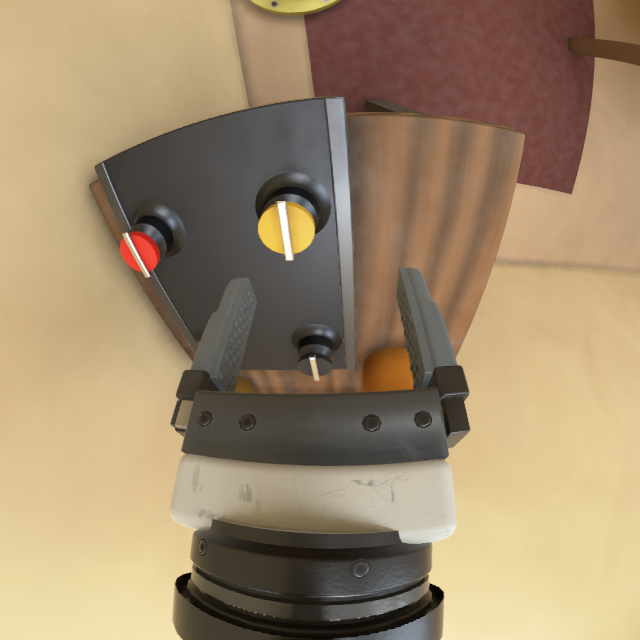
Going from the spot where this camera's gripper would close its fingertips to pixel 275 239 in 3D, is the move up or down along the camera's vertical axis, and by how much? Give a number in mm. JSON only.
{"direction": "up", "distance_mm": 43}

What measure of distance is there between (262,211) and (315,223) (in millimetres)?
42

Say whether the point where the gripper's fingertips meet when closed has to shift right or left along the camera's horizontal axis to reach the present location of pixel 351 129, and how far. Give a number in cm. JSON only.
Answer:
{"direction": "right", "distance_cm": 2.5}

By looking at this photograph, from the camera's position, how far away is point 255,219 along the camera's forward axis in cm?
22.9

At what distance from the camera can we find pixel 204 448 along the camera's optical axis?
6.2cm

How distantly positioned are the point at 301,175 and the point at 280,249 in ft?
0.204

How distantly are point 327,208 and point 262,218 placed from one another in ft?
0.198

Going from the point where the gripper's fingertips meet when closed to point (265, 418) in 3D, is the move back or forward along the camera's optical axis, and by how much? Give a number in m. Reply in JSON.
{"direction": "back", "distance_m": 0.062}

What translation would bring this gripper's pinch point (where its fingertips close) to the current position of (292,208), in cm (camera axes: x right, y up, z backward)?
(-2.1, 6.0, -5.0)

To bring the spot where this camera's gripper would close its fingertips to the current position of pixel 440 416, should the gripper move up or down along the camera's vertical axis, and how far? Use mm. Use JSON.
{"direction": "down", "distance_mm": 41}

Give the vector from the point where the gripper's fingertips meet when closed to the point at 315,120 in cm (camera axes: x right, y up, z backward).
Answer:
(-0.5, 12.8, -3.5)

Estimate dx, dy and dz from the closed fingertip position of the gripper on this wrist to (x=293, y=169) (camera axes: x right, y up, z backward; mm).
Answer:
(-22, 101, -65)

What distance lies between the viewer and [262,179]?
201mm

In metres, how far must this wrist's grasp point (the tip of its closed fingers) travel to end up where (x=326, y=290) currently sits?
0.159

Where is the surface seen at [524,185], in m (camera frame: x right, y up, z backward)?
(0.873, 0.574, -0.859)

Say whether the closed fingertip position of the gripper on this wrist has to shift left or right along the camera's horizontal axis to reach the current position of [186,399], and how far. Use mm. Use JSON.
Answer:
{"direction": "left", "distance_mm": 46}

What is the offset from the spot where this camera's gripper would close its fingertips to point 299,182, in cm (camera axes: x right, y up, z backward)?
(-1.8, 9.1, -7.0)

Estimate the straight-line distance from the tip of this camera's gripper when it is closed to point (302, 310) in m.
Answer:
0.184

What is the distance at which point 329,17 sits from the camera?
49.1 centimetres

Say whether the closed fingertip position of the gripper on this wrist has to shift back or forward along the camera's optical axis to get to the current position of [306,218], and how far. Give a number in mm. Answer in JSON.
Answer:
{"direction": "forward", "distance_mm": 56}
